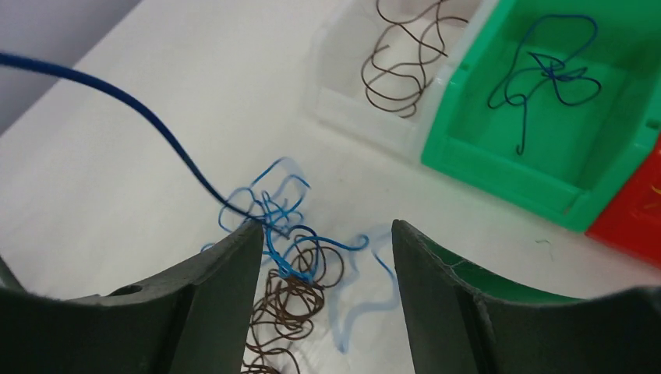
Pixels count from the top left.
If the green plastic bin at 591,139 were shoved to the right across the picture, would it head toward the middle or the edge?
the edge
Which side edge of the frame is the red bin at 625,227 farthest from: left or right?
left
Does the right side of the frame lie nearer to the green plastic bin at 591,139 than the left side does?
yes
